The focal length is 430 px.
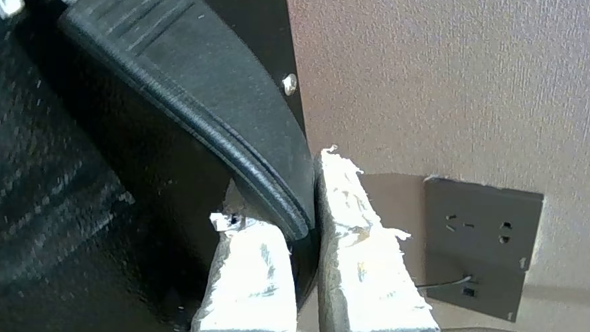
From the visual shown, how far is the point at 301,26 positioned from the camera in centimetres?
34.5

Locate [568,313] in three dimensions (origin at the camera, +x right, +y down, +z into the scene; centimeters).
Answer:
(26.4, 14.3, 42.5)

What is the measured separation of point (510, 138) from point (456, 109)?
0.046 m

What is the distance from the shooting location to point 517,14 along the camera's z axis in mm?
285

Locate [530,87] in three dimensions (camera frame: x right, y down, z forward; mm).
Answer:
(161, -53, 309)

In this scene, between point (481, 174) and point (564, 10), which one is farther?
point (481, 174)

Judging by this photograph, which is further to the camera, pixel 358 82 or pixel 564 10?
pixel 358 82

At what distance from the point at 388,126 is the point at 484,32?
103 millimetres

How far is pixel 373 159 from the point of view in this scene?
399mm

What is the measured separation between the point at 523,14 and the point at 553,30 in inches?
0.83

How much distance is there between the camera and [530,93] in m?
0.311

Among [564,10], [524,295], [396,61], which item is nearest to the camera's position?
[564,10]

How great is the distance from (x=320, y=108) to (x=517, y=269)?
0.777 feet

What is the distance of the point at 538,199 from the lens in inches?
13.94

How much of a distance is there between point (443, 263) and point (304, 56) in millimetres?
253

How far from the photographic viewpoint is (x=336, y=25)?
1.093 feet

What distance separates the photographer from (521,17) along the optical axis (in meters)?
0.285

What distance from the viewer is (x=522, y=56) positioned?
0.979ft

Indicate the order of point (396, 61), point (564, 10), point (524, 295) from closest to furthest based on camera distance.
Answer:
point (564, 10) → point (396, 61) → point (524, 295)

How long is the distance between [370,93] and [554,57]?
0.125 meters

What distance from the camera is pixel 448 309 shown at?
490 millimetres

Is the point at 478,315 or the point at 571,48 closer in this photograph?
the point at 571,48

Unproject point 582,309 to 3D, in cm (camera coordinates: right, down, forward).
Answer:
(27.0, 13.5, 41.5)
